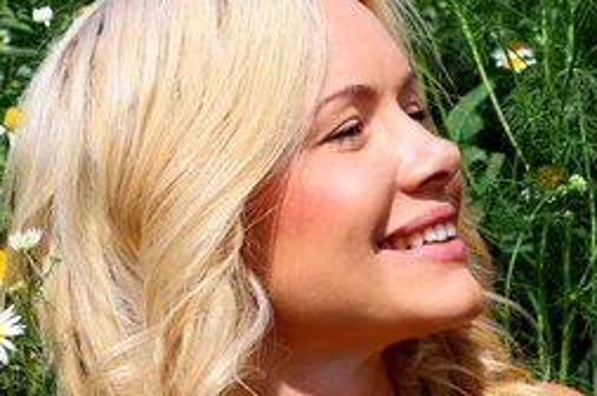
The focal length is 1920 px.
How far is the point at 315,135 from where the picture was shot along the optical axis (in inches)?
83.2

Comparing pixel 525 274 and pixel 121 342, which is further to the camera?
pixel 525 274

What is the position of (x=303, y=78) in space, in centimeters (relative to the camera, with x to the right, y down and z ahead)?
(1, -13, 213)

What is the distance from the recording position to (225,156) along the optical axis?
2.11 metres

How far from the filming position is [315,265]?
2.06 metres

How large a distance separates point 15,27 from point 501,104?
0.74m

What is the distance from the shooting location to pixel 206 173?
2.12m

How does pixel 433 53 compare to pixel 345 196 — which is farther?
pixel 433 53

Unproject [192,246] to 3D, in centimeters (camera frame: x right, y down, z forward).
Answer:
(-12, 5, 212)

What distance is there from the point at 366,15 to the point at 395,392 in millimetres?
466

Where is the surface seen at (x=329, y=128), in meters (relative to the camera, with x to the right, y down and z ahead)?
(0.03, -0.08, 2.12)

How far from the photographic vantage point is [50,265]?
2.26 metres

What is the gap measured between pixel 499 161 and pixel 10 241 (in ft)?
2.31

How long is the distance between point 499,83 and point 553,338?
38 centimetres

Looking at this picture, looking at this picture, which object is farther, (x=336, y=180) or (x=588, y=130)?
(x=588, y=130)

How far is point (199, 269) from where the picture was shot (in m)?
2.11

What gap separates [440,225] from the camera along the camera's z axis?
2.06 metres

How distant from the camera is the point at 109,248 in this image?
2240mm

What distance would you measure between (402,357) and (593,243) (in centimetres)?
30

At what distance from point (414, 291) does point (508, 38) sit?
28.0 inches

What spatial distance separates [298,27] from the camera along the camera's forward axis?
2157 millimetres
